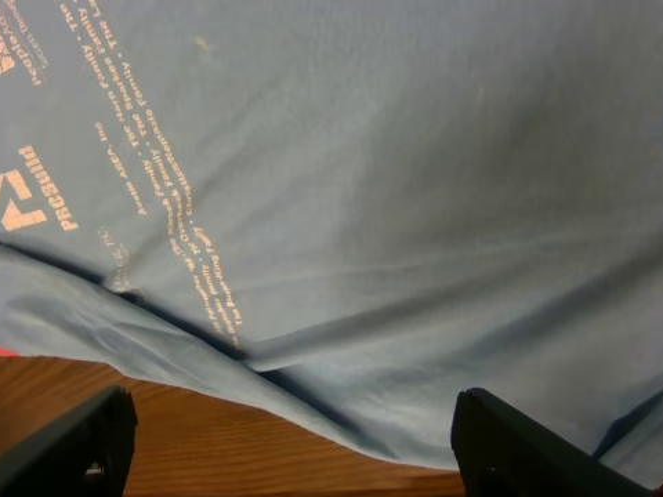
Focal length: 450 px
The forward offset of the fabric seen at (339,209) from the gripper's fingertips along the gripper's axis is 13.6 cm.
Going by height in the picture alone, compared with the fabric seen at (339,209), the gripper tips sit lower.
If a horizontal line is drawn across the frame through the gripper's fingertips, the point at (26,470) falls below it.
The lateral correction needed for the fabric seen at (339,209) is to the right.
